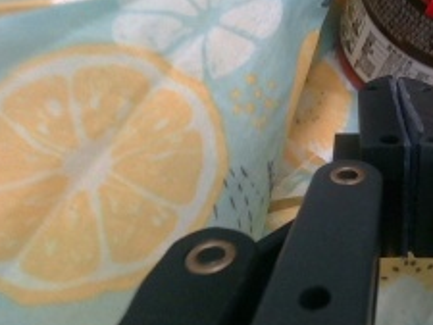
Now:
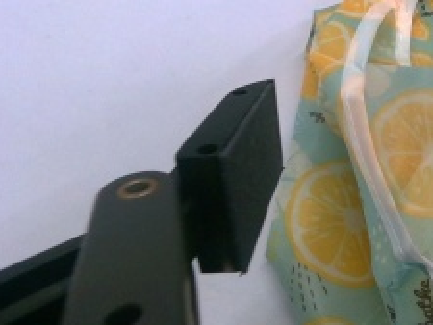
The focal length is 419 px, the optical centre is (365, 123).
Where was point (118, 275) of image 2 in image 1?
on the gripper
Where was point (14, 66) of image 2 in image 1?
out of view
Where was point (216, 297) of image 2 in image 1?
out of view
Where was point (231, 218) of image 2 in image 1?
on the gripper
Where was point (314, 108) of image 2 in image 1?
out of view
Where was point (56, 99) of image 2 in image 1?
out of view
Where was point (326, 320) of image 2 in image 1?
out of view
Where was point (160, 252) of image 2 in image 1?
on the gripper
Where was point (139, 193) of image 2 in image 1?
on the gripper
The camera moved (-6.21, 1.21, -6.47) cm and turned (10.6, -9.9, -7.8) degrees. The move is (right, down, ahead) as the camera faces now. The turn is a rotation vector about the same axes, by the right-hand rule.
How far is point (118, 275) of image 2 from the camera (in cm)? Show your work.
In image 1: it moves with the camera, so can't triangulate
Depth ≈ 5.5 cm
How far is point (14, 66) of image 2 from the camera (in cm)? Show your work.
In image 1: out of view, so can't triangulate
Depth ≈ 19.0 cm
